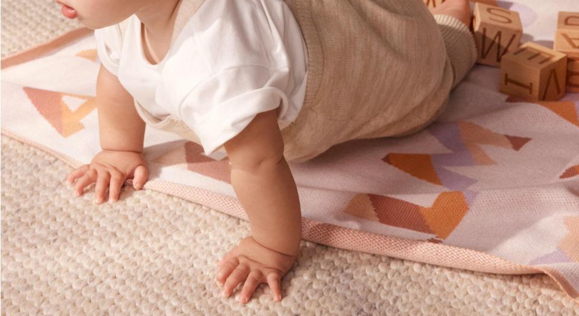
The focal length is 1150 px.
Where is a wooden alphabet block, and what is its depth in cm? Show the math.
Pixel: (534, 73)
Edge pixels: (500, 70), (564, 76)
Span in pixels = √((564 − 500)² + (76 − 70)²) = 64 px
Actual span ≈ 5.7 cm
Depth = focal length × actual span / span in pixels = 1150 × 5.7 / 64 = 102.4 cm
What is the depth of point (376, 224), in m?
0.884
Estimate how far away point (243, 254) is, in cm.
85.3
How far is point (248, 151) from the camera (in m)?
0.806
